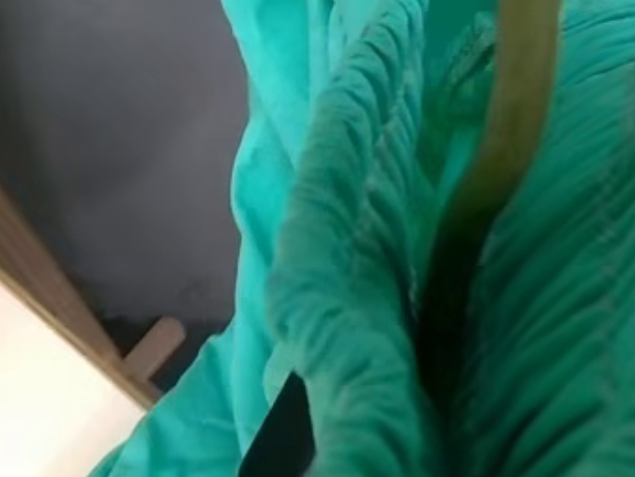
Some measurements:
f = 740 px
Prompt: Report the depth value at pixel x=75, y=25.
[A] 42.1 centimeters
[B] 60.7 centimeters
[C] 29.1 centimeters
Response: [B]

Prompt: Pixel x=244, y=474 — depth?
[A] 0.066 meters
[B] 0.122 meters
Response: [A]

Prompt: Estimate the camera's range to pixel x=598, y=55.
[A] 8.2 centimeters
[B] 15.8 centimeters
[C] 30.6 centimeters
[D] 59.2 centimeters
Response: [A]

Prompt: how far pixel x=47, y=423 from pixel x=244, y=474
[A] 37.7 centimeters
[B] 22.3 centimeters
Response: [B]

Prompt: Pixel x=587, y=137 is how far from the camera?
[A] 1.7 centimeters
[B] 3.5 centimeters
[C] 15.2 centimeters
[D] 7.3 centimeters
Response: [D]

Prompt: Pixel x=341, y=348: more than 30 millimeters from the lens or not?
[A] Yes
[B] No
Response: [A]

